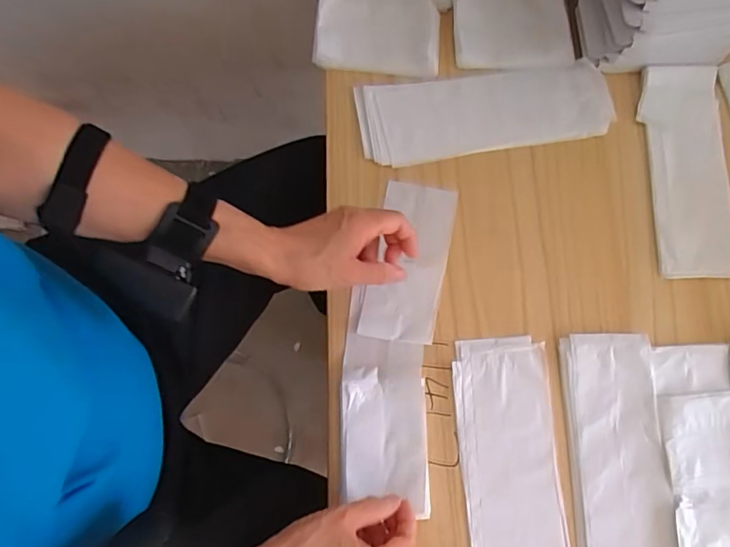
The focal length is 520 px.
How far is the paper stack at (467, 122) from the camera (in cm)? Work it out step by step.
Endpoints: (360, 129), (613, 102)
True size ≈ 27.0 cm
Apparent size = √((613 - 360)² + (129 - 102)²) = 254 px
Distance = focal length · true size / apparent size = 520 · 27.0 / 254 = 55.3 cm
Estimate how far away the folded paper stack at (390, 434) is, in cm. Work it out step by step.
Endpoints: (418, 372), (418, 520)
True size ≈ 13.5 cm
Apparent size = 520 - 372 = 148 px
Distance = focal length · true size / apparent size = 520 · 13.5 / 148 = 47.4 cm
